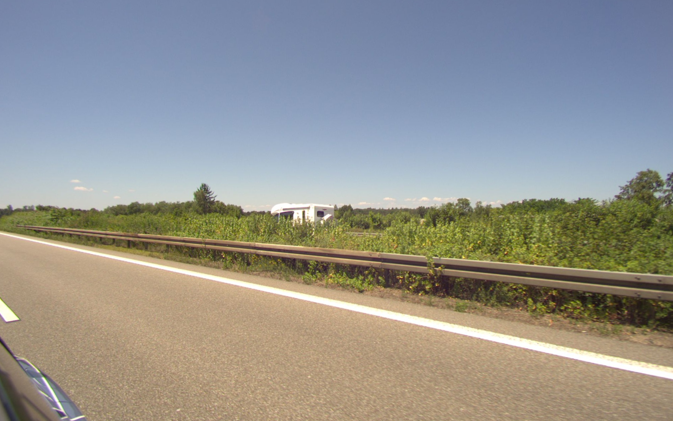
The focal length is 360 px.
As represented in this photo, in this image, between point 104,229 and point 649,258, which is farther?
point 104,229

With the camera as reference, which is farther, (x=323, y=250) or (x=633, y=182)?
(x=633, y=182)

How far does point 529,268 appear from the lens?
5221mm

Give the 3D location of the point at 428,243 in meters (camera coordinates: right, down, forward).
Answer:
(1.96, 0.68, 7.57)

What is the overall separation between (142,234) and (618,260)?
16570 millimetres

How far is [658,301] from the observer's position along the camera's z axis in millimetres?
5032

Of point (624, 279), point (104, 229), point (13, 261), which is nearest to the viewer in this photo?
point (624, 279)

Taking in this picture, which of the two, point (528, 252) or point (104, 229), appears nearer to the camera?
point (528, 252)

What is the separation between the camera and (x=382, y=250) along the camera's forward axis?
7.11 meters

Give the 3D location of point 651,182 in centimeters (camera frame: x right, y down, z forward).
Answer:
(5355, -459, 6142)

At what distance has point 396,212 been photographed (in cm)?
3925

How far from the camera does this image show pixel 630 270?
181 inches

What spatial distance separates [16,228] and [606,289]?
142 ft

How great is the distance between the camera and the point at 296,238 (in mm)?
10111

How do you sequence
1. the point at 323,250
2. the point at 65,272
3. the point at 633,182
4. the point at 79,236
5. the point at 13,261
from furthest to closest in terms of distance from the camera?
the point at 633,182
the point at 79,236
the point at 13,261
the point at 65,272
the point at 323,250

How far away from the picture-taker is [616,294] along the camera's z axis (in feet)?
15.4

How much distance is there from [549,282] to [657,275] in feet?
3.73

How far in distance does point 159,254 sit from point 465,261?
1181cm

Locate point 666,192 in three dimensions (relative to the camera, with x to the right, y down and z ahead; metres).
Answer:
(52.47, -2.75, 57.50)

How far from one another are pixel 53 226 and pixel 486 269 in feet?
98.5

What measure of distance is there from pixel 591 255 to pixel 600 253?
0.17 m

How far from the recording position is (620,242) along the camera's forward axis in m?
5.55

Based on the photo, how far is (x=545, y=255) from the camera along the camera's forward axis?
5461 millimetres
